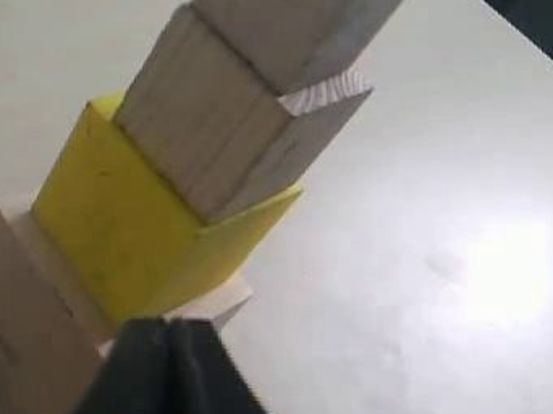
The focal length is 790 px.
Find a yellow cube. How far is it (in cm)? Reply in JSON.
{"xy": [131, 238], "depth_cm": 26.2}
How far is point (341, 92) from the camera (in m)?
0.234
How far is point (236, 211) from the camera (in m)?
0.251
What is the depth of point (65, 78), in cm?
48.5
